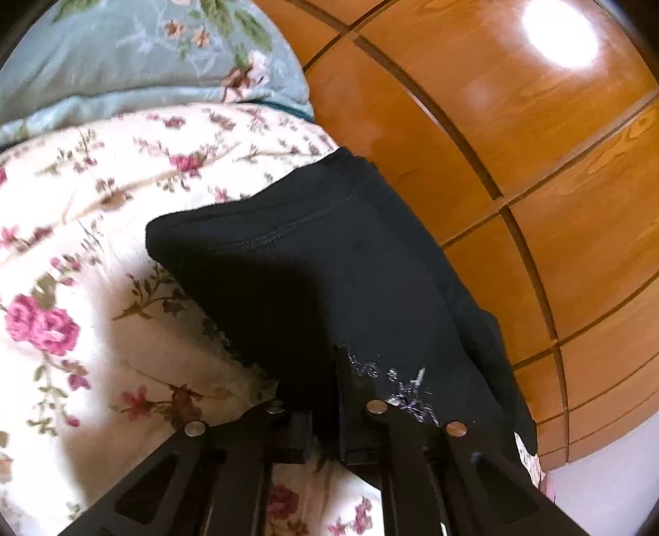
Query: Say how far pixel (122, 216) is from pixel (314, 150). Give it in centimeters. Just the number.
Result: 22.1
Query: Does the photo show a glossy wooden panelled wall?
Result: yes
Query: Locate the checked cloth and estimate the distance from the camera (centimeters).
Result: not in view
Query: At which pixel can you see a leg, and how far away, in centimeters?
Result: no leg in view
